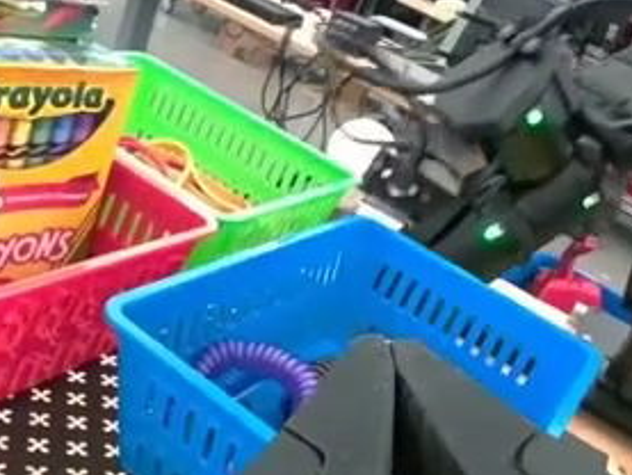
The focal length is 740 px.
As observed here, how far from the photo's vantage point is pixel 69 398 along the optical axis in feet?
0.79

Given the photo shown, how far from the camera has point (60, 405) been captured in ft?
0.77

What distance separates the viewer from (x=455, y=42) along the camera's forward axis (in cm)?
276.5

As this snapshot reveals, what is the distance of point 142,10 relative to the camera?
266.1 cm

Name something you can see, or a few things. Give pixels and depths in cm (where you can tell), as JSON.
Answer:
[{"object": "green basket", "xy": [249, 151], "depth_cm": 38.1}, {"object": "blue basket", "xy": [363, 325]}]

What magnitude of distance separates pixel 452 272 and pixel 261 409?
10.1 cm

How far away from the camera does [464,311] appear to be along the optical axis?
0.30 metres

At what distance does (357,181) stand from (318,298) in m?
0.08

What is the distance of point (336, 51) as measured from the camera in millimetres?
2043

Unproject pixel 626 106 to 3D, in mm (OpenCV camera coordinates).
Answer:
(183, -77, 434)

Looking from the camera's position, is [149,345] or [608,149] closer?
[149,345]

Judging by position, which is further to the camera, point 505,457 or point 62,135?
point 62,135

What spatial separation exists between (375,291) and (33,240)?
13.9 centimetres

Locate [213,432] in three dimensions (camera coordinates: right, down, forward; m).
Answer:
(-0.026, 0.050, 0.187)

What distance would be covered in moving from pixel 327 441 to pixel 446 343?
235 millimetres

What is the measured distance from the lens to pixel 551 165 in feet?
1.40

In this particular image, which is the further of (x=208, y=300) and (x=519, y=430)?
(x=208, y=300)

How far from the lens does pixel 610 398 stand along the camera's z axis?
0.64 m
